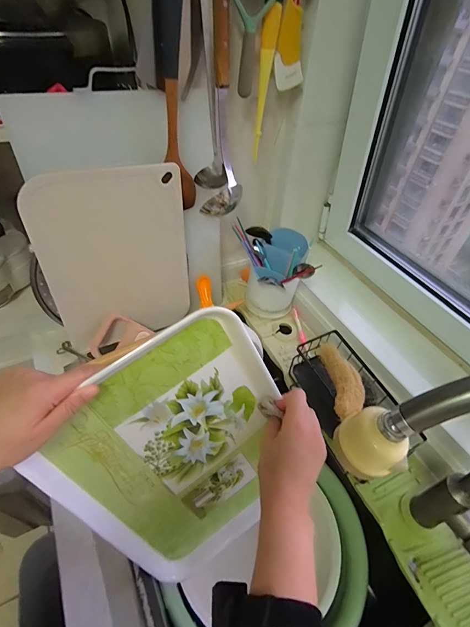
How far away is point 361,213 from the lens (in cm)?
76.5

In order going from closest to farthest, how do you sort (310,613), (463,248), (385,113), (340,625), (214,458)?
(310,613), (214,458), (340,625), (385,113), (463,248)

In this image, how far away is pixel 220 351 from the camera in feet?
1.30

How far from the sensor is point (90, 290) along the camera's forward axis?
687 mm

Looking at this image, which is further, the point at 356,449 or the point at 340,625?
the point at 340,625

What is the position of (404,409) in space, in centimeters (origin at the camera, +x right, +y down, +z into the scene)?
(13.0, 7.3, 25.3)

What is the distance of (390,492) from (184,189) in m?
0.62

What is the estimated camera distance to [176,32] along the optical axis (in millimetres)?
448

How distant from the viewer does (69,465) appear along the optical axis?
52.7 centimetres

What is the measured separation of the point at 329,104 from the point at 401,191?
0.24 m

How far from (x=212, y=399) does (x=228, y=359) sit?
0.06 m

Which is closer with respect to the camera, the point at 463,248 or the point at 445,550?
the point at 445,550

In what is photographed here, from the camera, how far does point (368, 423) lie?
276 mm

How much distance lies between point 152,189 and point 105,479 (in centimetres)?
48.7

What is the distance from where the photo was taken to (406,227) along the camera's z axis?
2.394 ft

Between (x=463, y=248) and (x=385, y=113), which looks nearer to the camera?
(x=385, y=113)

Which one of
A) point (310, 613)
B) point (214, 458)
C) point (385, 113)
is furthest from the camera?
point (385, 113)

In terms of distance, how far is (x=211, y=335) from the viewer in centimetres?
38.4

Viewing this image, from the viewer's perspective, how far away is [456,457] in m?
0.53

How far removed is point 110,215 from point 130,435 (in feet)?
1.28

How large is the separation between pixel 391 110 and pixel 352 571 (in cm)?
79.9

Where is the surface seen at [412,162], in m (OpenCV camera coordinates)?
(0.367, -0.313, 0.669)

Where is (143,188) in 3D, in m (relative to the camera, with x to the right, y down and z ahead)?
(-0.157, -0.215, 0.564)
